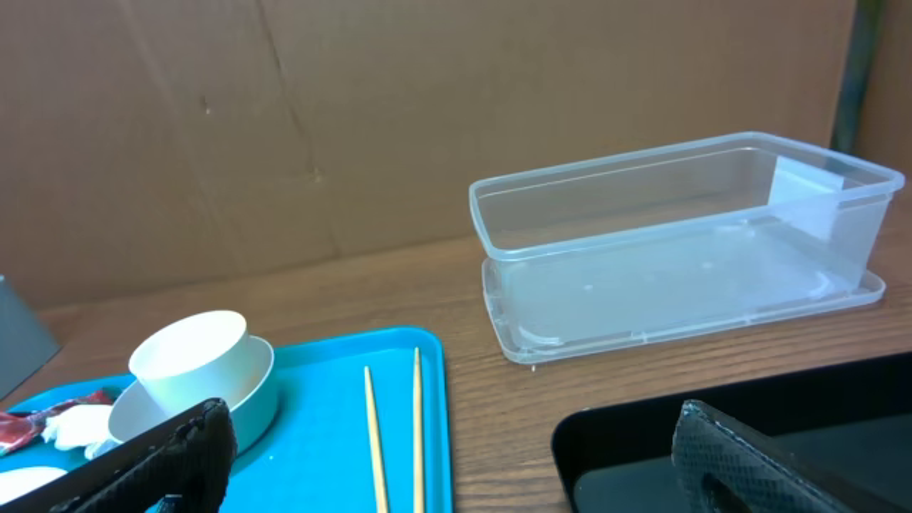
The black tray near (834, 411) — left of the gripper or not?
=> No
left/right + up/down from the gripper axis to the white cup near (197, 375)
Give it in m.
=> Left: 0.171 m; down: 0.129 m
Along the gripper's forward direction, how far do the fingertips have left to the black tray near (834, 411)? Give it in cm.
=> Approx. 14.1 cm
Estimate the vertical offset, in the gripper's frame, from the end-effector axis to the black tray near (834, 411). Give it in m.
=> Down: 0.129 m
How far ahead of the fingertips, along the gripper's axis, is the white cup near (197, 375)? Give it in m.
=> Approx. 0.172 m
